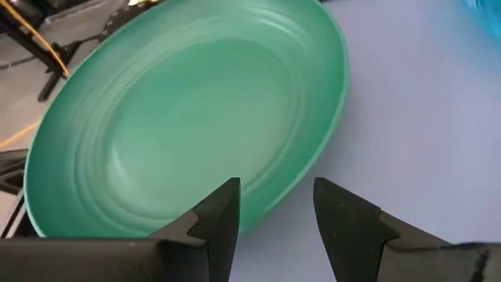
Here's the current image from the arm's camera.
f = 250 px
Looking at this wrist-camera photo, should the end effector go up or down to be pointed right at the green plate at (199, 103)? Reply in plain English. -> Go up.
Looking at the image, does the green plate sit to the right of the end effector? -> nope
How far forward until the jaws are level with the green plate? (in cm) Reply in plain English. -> Close to 10.8 cm.
